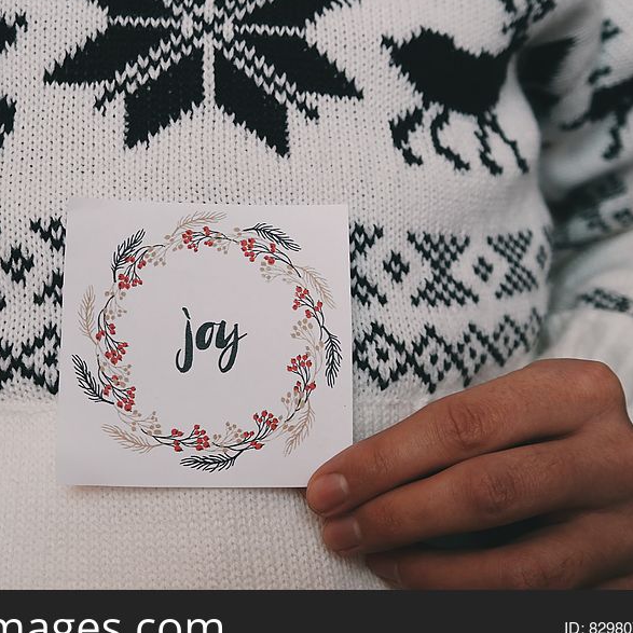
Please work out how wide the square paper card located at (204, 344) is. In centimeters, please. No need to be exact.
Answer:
That'd be about 11 centimeters.
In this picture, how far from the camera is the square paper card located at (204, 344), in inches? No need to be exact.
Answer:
The camera is 12 inches from the square paper card located at (204, 344).
